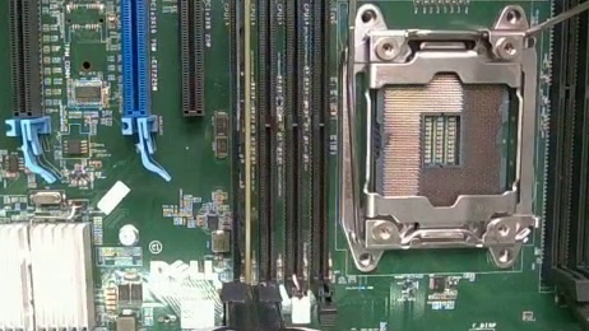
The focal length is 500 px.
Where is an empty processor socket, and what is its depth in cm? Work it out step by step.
Location: (441, 136)
Edge pixels: (437, 29), (437, 247)
Size in pixels = 247 − 29 = 218 px
Actual size ≈ 8.4 cm
Depth = focal length × actual size / size in pixels = 500 × 8.4 / 218 = 19.3 cm
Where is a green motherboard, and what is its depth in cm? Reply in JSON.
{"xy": [84, 23], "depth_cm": 19.0}
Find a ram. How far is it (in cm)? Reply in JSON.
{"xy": [247, 85], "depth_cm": 16.6}
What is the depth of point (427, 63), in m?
0.188
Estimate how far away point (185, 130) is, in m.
0.194
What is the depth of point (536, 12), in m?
0.193
